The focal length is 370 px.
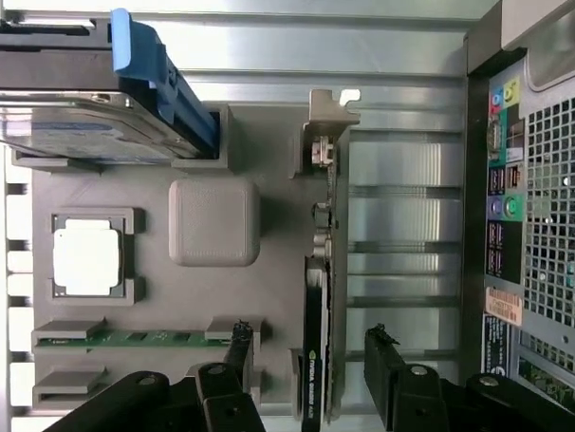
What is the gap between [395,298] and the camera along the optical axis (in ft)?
0.876

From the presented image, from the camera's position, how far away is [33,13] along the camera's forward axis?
0.864 feet

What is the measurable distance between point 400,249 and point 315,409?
0.127m

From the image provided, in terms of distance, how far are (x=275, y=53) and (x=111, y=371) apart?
0.815ft

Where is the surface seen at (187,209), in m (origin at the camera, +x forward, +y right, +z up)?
(0.119, -0.032, 0.002)

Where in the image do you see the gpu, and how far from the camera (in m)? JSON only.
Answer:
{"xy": [322, 247], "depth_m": 0.194}

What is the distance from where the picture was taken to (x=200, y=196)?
0.119 m

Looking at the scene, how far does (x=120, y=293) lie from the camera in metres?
0.245

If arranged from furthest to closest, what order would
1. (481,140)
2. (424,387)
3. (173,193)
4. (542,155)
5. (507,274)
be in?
(481,140), (507,274), (542,155), (173,193), (424,387)

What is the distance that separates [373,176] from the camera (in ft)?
0.870

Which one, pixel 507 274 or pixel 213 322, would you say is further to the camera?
pixel 213 322

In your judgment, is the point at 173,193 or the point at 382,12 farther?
the point at 382,12

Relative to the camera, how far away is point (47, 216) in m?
0.247

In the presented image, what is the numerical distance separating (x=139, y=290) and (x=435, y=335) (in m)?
0.211

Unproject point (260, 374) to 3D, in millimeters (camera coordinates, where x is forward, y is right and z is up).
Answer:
(254, -19, -109)

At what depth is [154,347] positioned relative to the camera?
0.764ft

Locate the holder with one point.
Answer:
(296, 380)

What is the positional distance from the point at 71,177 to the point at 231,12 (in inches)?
6.22

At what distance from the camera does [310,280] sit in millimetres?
190
